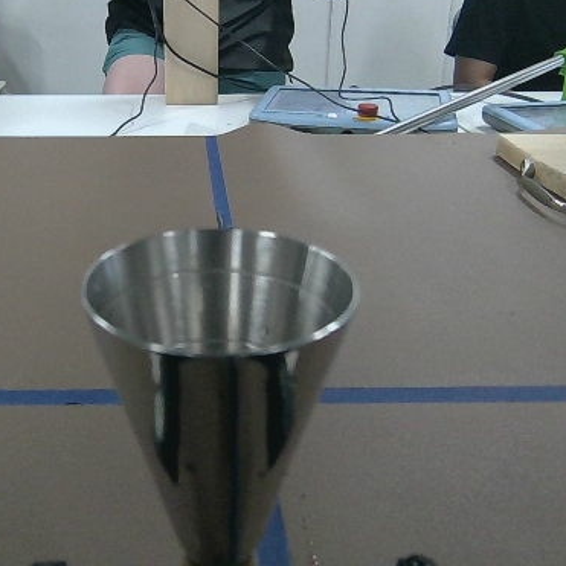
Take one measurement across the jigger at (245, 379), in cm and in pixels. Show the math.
True span ≈ 3.9 cm
Endpoints: (132, 427), (340, 340)
Apparent span = sqrt((340 - 132)^2 + (427 - 340)^2) = 225 px
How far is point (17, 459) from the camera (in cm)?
25.3
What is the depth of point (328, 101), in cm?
112.6
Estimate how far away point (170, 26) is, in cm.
122.0
